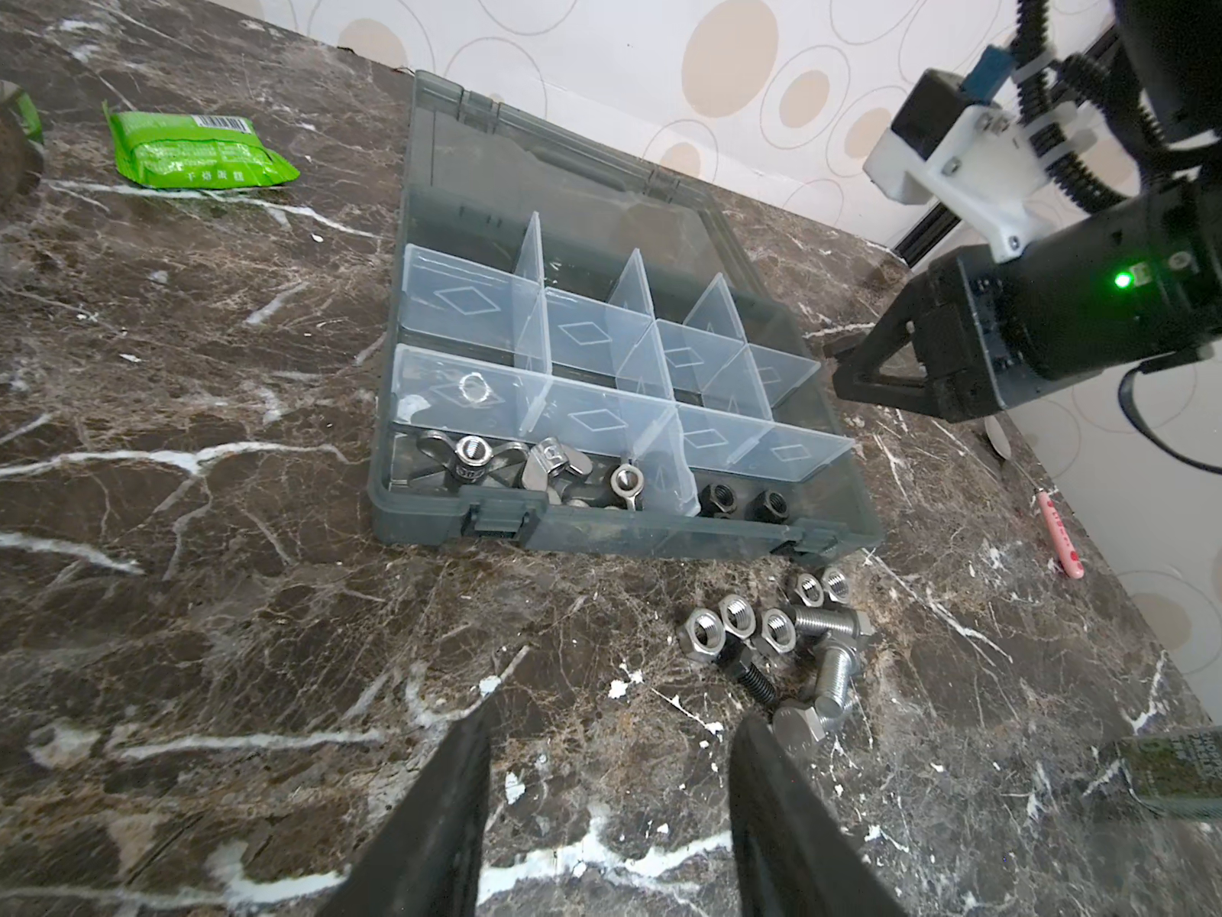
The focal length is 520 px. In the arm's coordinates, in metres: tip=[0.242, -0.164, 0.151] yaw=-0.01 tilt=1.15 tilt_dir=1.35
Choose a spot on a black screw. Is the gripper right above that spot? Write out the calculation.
Black screw: at (717, 498)
Where the gripper would land: (443, 814)
Error right in the picture ≈ 0.146 m
Error up in the picture ≈ 0.166 m
Picture right, in the arm's axes = (cos(yaw), sin(yaw)) = (cos(-0.01), sin(-0.01)) = (1.000, -0.010)
Picture up, in the arm's axes = (-sin(yaw), cos(yaw)) = (0.010, 1.000)
Move = error right · picture right + error up · picture up = 0.146 · (1.000, -0.010) + 0.166 · (0.010, 1.000) = (0.148, 0.165) m
New position = tip + move = (0.242, -0.164) + (0.148, 0.165) = (0.390, 0.001) m
Length of the move = √(0.148² + 0.165²) = 0.222 m
Lined up (within 0.02 m)? 0.222 ≥ 0.02, so no
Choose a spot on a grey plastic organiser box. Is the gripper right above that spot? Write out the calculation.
Grey plastic organiser box: at (585, 319)
Where the gripper would land: (443, 814)
Error right in the picture ≈ 0.033 m
Error up in the picture ≈ 0.232 m
Picture right, in the arm's axes = (cos(yaw), sin(yaw)) = (cos(-0.01), sin(-0.01)) = (1.000, -0.010)
Picture up, in the arm's axes = (-sin(yaw), cos(yaw)) = (0.010, 1.000)
Move = error right · picture right + error up · picture up = 0.033 · (1.000, -0.010) + 0.232 · (0.010, 1.000) = (0.035, 0.232) m
New position = tip + move = (0.242, -0.164) + (0.035, 0.232) = (0.277, 0.068) m
Length of the move = √(0.035² + 0.232²) = 0.235 m
Lined up (within 0.02 m)? 0.235 ≥ 0.02, so no
